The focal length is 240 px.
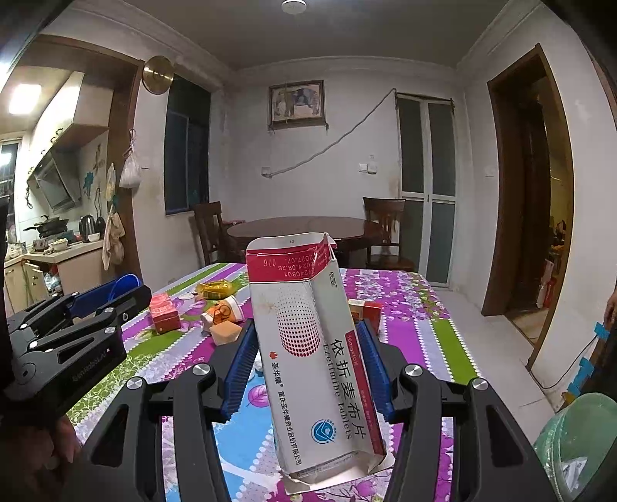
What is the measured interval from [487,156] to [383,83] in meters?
1.254

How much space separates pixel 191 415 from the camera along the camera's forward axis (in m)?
0.052

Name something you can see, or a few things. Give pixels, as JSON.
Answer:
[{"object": "green bin", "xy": [578, 444]}]

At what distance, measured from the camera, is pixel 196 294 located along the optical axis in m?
0.566

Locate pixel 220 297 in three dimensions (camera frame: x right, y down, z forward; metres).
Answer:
(-0.206, 0.080, 0.531)

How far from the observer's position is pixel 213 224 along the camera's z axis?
2.036 metres

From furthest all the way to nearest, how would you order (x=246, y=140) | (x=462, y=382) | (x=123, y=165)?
1. (x=246, y=140)
2. (x=123, y=165)
3. (x=462, y=382)

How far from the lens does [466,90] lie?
5.135ft

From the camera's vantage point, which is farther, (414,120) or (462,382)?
(414,120)

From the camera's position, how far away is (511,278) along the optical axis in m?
1.545

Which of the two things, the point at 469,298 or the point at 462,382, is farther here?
the point at 469,298

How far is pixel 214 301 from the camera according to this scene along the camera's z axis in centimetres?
53.1

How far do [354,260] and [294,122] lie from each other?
1492 mm

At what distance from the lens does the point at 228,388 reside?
0.228 feet

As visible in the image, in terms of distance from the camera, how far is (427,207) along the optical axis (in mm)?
2149

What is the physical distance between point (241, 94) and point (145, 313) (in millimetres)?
2552

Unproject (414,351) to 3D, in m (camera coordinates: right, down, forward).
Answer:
(0.171, 0.141, 0.335)

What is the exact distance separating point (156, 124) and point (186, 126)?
492mm
